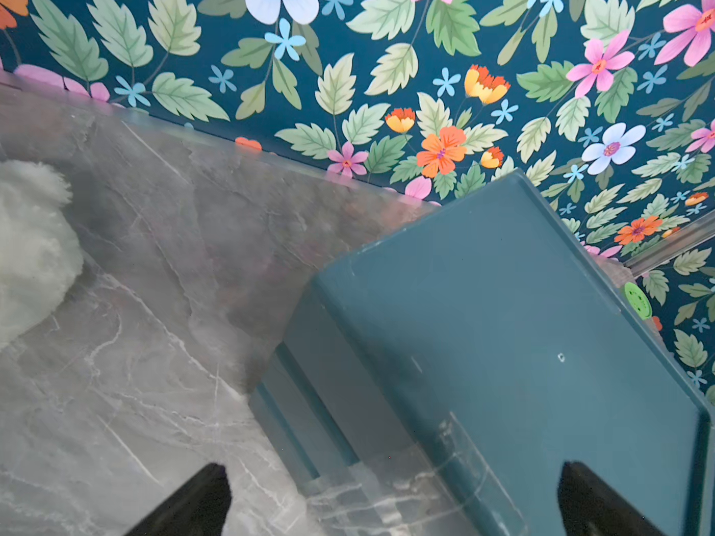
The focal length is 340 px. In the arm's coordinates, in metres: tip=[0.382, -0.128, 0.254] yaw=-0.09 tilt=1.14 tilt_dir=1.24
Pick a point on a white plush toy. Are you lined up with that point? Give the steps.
White plush toy: pixel (3, 247)
Going straight down, the gripper lands at: (262, 521)
Error right in the image ≈ -0.182 m
Error up in the image ≈ 0.116 m
Image right, in the arm's axes = (cos(yaw), sin(yaw)) = (cos(-0.09), sin(-0.09)) = (0.996, -0.090)
Image up, in the arm's axes = (-sin(yaw), cos(yaw)) = (0.090, 0.996)
Move = error right * image right + error up * image up = -0.182 * (0.996, -0.090) + 0.116 * (0.090, 0.996) = (-0.171, 0.132) m
New position = tip + move = (0.382, -0.128) + (-0.171, 0.132) = (0.211, 0.004) m
Distance to move = sqrt((-0.171)^2 + 0.132^2) = 0.216 m
Lined up (within 0.02 m)? 0.216 >= 0.02, so no
